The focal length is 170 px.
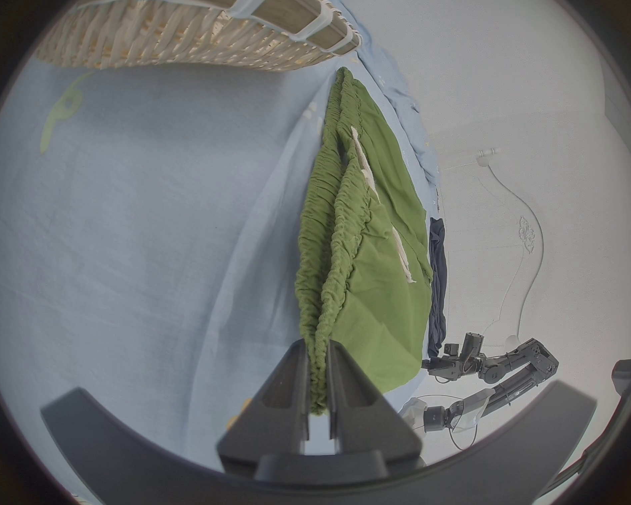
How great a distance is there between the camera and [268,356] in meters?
0.097

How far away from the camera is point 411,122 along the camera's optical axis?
0.521 m

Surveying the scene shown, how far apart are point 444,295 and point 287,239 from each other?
767 millimetres

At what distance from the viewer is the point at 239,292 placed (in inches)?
3.48

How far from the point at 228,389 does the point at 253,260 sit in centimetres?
7.6

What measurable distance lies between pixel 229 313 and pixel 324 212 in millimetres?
84

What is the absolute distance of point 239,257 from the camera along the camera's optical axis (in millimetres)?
90

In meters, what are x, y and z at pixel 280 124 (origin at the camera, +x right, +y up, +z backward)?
(-0.027, 0.099, -0.114)

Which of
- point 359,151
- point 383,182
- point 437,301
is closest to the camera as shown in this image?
point 359,151

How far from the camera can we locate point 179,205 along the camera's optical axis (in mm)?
68

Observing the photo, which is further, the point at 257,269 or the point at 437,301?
the point at 437,301

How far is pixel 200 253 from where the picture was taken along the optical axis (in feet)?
0.246

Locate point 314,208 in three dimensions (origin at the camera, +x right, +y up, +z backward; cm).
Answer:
(-0.1, 2.9, -11.2)

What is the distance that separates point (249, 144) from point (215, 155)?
25 mm

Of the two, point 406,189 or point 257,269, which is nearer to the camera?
point 257,269

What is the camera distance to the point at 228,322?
3.22 inches

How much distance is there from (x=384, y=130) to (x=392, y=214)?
0.359 ft

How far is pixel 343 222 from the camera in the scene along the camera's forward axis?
0.347ft

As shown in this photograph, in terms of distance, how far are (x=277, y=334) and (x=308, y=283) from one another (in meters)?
0.041

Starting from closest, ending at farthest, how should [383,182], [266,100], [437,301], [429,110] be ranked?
[266,100]
[383,182]
[437,301]
[429,110]

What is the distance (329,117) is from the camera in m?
0.146

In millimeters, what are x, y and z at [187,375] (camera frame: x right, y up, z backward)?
(-63, -61, -62)
